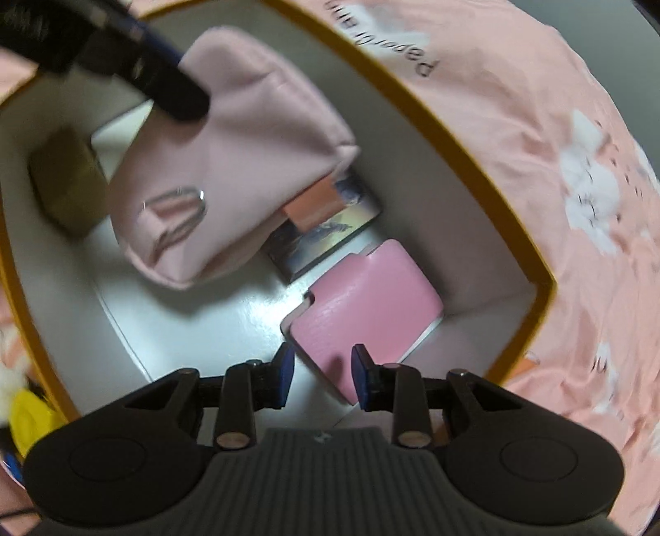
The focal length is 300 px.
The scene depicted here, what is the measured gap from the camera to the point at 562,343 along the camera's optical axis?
0.698 ft

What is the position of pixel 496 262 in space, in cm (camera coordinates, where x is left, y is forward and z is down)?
(-10.2, 16.4, -0.9)

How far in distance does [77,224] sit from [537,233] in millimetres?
374

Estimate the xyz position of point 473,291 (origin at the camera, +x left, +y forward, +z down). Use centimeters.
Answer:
(-10.2, 19.4, 0.9)

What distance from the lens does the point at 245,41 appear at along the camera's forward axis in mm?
96

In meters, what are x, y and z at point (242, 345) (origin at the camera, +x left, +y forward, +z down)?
(0.056, 0.204, 0.047)

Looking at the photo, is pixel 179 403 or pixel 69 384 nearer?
pixel 179 403

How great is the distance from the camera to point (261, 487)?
4.1 cm

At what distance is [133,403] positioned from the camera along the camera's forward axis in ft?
0.208

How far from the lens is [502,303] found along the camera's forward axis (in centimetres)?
17.3

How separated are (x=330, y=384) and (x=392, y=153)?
0.162 metres

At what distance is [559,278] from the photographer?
0.224 metres

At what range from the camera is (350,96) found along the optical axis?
175 millimetres

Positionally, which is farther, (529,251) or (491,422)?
(529,251)

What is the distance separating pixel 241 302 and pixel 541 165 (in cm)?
30.2

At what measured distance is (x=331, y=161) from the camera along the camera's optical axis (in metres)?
0.112

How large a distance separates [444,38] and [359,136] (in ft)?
0.655

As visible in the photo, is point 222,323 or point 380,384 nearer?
point 380,384

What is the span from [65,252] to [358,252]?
219mm

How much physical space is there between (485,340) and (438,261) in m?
0.070

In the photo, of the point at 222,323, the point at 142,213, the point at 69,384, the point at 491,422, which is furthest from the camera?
the point at 222,323

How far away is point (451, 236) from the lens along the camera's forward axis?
0.184 metres

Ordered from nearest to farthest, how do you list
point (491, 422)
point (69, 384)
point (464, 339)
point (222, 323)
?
point (491, 422)
point (69, 384)
point (464, 339)
point (222, 323)
